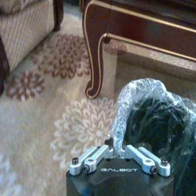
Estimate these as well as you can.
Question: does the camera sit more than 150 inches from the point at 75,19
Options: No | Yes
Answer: No

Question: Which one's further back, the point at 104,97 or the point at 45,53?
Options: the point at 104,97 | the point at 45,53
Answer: the point at 45,53

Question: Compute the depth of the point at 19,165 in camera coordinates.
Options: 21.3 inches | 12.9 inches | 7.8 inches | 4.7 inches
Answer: 21.3 inches

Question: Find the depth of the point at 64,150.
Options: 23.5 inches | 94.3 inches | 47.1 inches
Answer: 23.5 inches

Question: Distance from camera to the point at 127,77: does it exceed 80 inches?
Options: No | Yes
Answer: No

